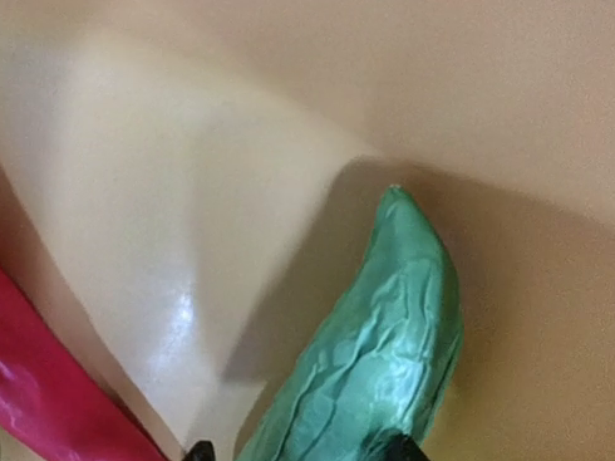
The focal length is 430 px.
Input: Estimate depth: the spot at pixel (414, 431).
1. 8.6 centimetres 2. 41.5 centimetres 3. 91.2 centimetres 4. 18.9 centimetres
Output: 1. 8.6 centimetres
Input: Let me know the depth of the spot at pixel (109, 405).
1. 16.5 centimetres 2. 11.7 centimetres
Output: 2. 11.7 centimetres
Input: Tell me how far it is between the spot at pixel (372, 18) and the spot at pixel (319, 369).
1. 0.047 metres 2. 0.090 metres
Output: 2. 0.090 metres
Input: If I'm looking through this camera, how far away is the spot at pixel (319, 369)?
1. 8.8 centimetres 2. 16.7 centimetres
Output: 1. 8.8 centimetres
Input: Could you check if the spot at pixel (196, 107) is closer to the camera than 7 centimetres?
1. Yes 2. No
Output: 2. No
